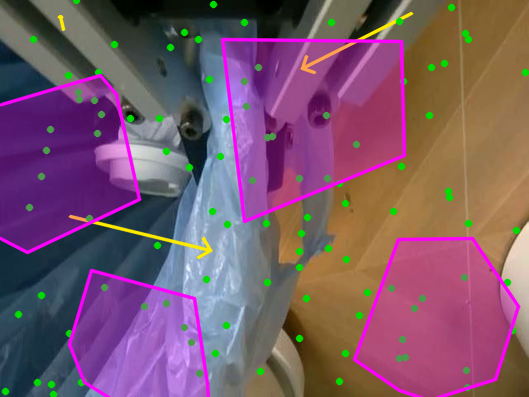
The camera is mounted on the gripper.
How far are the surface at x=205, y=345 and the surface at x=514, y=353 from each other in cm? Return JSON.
{"result_cm": 74.2}

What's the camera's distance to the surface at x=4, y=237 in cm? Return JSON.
{"result_cm": 17.3}

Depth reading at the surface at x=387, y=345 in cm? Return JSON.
{"result_cm": 60.7}

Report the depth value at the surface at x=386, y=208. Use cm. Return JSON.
{"result_cm": 48.7}

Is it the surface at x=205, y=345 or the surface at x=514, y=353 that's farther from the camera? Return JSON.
{"result": "surface at x=514, y=353"}

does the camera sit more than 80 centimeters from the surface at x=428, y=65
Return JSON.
{"result": false}

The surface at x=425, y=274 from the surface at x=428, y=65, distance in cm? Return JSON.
{"result_cm": 29.8}

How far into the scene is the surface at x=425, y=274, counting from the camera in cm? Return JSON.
{"result_cm": 52.5}

